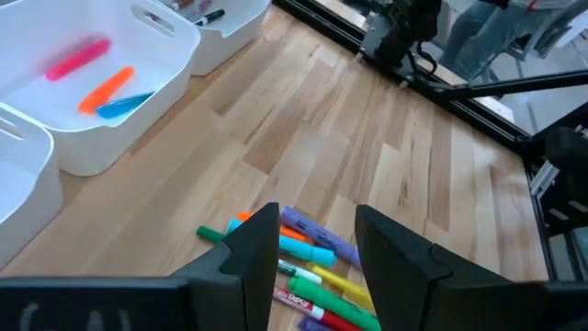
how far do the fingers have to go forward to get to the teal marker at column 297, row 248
168 millimetres
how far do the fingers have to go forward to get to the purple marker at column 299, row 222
192 millimetres
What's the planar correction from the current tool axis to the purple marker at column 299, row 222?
7 millimetres to the left; 113 millimetres down
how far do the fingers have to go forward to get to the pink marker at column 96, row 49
287 millimetres
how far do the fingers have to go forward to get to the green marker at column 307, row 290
137 millimetres
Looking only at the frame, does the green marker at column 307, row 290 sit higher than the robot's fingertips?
no
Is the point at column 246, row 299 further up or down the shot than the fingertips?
down
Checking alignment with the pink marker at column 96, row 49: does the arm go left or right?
left
